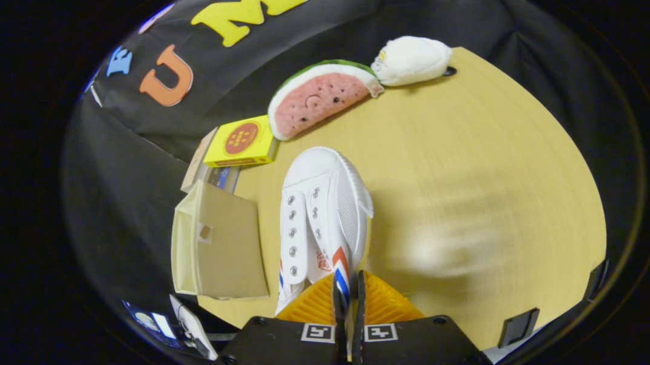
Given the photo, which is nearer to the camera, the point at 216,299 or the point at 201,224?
the point at 216,299

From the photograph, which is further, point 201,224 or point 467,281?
point 201,224

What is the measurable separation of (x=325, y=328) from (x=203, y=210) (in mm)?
368

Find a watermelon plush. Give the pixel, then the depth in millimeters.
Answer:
[318,97], 406 millimeters

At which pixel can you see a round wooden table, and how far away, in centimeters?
(476, 164), 23.3 centimeters

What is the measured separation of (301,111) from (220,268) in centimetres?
42.0

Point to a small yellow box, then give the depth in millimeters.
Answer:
[243, 142], 556 millimeters

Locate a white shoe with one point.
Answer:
(321, 219)

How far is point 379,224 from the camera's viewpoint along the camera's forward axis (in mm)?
285

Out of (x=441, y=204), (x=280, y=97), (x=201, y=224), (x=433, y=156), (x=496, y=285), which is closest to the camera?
(x=496, y=285)

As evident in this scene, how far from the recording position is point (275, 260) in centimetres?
37.1

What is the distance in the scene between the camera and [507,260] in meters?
0.145

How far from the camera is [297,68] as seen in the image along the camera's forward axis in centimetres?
58.9

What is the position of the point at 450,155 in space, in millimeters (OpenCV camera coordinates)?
(198, -52, 266)

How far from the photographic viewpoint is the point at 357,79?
0.377m

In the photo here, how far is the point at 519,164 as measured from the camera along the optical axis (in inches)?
7.23

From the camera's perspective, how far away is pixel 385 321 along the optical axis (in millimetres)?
70

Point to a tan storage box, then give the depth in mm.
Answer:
[227,247], 341 mm

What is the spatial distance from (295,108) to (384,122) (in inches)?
8.12

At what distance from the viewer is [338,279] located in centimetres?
11.8

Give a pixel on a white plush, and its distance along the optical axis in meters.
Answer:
(413,60), 0.291 meters

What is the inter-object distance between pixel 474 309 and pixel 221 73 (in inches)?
40.08

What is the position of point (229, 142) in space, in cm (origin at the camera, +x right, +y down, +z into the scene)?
(-31.9, -15.1, 58.0)
